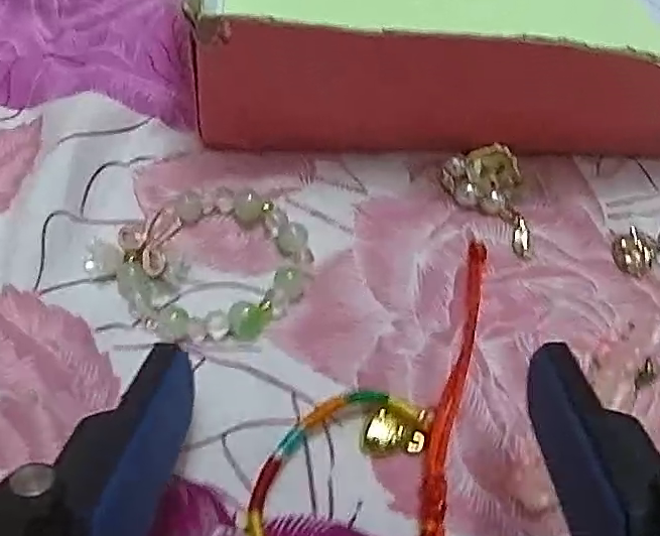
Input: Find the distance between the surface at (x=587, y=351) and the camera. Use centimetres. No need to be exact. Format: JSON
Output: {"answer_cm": 15}
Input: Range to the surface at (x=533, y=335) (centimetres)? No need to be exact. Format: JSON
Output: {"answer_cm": 15}
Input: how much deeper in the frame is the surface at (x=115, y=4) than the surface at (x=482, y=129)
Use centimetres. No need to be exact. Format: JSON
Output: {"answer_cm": 4}
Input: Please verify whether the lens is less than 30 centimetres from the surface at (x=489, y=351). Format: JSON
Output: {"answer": true}
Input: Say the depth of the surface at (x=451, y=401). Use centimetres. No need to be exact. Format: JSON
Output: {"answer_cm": 14}
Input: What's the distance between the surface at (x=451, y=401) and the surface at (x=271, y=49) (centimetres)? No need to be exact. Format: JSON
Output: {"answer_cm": 9}
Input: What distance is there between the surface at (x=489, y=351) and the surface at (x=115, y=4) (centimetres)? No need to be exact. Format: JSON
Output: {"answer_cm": 18}
